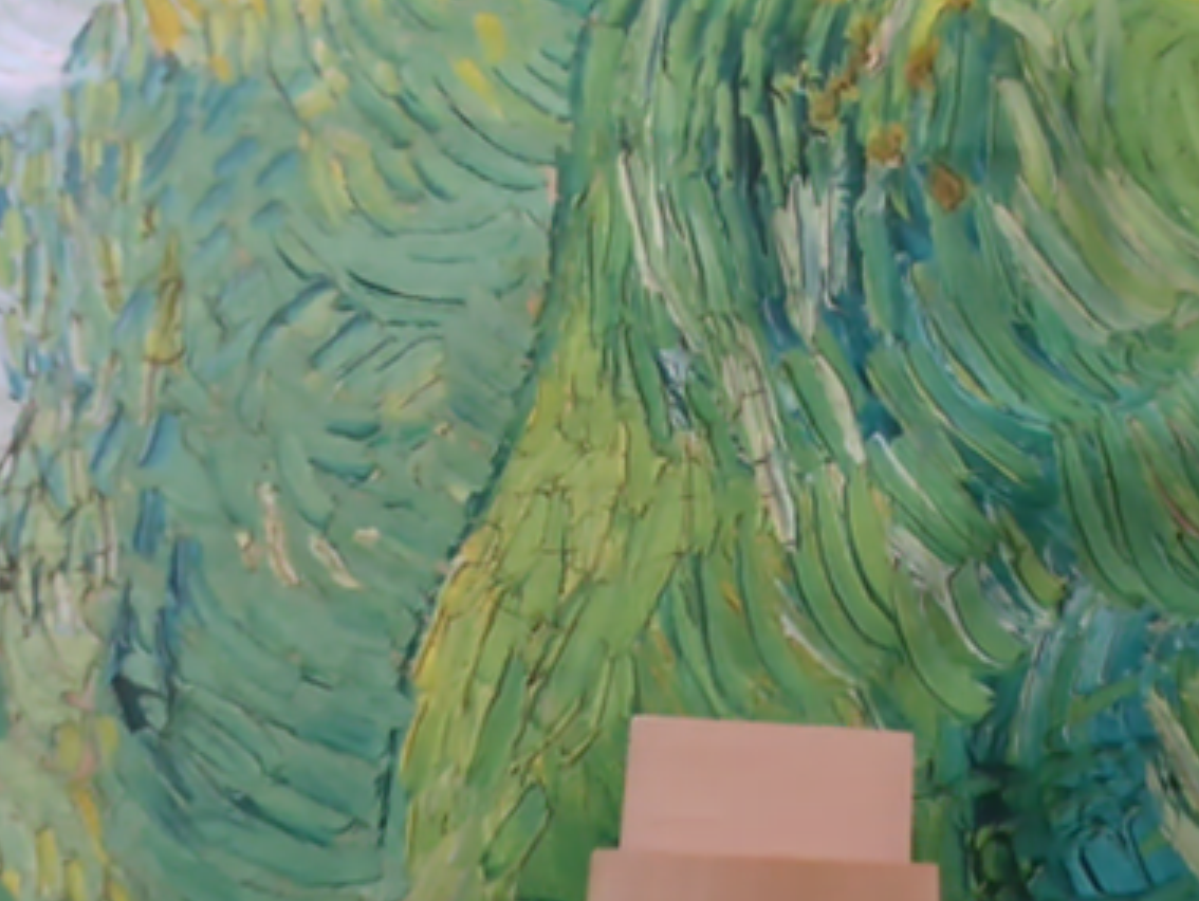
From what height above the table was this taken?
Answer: 359 millimetres.
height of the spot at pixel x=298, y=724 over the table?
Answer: 0 millimetres.
